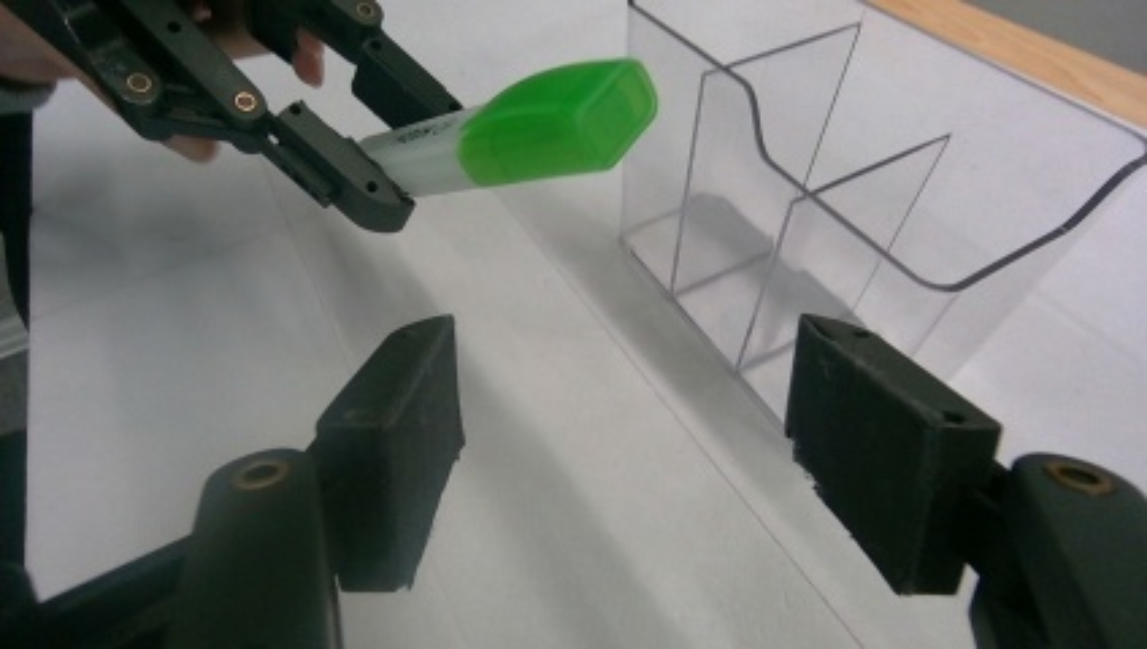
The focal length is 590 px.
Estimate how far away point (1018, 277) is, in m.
0.140
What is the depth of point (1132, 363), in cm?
21.0
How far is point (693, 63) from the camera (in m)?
0.163
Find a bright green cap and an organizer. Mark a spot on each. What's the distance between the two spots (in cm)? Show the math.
Bright green cap: pixel (564, 123), depth ~ 11.0 cm
Organizer: pixel (867, 190), depth ~ 16.3 cm
Difference across the image ~ 8.4 cm
Depth difference = 16.3 - 11.0 = 5.3 cm
Distance = sqrt(difference across the image**2 + depth difference**2) = sqrt(8.4**2 + 5.3**2) = 9.9 cm
